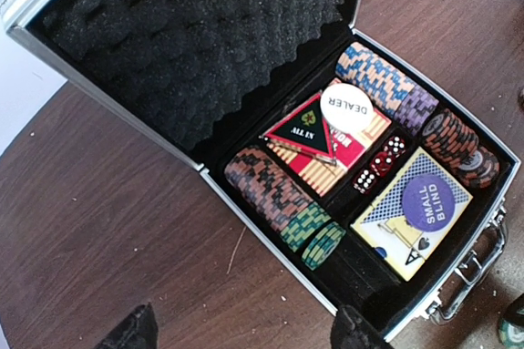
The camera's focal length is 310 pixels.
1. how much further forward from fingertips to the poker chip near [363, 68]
19.5 cm
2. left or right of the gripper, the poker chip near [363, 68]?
right
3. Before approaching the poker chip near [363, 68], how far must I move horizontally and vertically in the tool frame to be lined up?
10.4 cm to the right; 6.2 cm up
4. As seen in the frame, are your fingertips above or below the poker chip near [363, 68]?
below
